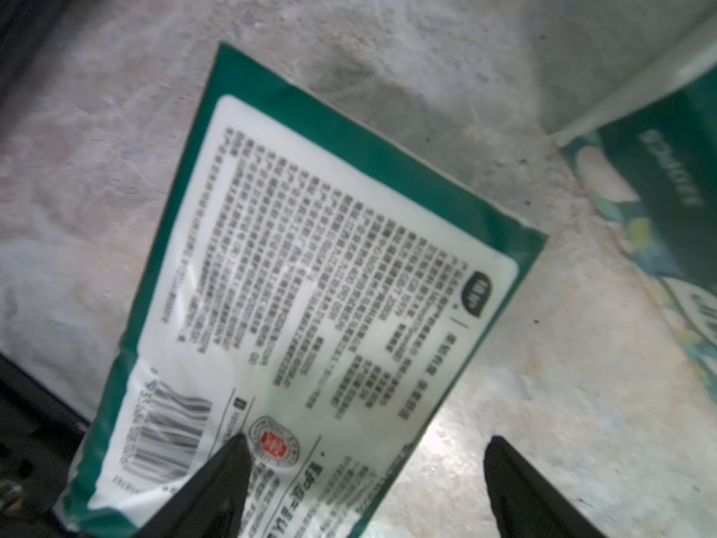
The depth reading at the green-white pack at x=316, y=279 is 8.3 cm.
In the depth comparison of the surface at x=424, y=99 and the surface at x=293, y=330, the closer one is the surface at x=293, y=330.
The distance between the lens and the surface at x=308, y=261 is 8.2 cm.
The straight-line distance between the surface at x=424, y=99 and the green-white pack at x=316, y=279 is 8.2 cm.
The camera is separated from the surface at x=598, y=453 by 13.1 cm.
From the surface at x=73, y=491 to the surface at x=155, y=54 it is 15.3 cm.
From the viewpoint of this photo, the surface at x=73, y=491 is 10.4 cm away.
